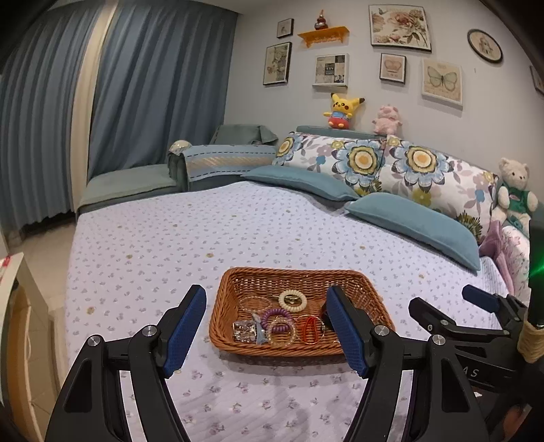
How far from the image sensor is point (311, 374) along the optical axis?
0.863ft

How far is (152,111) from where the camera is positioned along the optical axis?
5.522ft

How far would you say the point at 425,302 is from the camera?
0.427 ft

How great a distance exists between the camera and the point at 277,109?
65.38 inches

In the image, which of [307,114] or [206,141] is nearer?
[307,114]

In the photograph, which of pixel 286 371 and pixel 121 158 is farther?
pixel 121 158

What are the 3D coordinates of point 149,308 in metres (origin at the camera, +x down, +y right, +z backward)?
(0.144, -0.226, -0.336)

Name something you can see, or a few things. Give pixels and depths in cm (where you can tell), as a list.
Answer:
- purple coil tie [279, 320]
- cream coil ring [291, 300]
- sparkly clip [245, 332]: 31.9 cm
- brown wicker basket [292, 276]: 40.9 cm
- grey sofa [136, 184]: 119.0 cm
- teddy bear [515, 190]

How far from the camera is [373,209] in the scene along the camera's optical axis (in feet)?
2.563

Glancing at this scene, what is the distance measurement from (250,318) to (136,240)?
0.438 meters

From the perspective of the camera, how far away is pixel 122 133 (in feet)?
5.136

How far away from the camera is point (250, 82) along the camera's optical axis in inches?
70.73

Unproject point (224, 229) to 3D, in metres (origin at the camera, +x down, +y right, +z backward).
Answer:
(-0.010, -0.139, -0.678)

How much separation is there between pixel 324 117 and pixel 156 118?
1.674m

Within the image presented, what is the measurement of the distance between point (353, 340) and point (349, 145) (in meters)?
1.172

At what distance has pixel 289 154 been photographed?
4.202ft

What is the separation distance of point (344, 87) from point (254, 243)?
1.350 meters

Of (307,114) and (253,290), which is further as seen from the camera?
(307,114)
